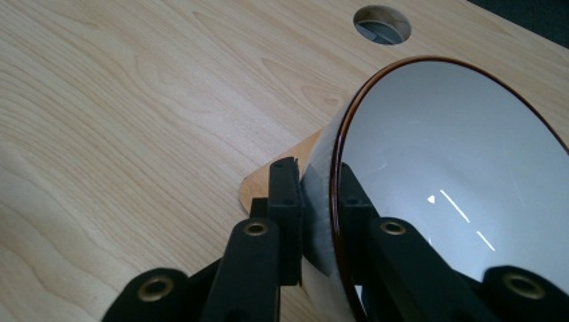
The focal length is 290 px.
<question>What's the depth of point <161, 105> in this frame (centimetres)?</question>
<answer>Somewhere near 19.5 centimetres.</answer>
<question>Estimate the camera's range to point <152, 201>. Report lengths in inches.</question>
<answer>Approximately 6.5 inches.</answer>
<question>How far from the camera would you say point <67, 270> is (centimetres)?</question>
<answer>Looks like 14.7 centimetres.</answer>
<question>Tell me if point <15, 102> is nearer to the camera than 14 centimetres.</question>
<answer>no</answer>
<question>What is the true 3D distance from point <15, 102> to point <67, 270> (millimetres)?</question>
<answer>Straight line: 121 millimetres.</answer>
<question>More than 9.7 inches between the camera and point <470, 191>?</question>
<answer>no</answer>
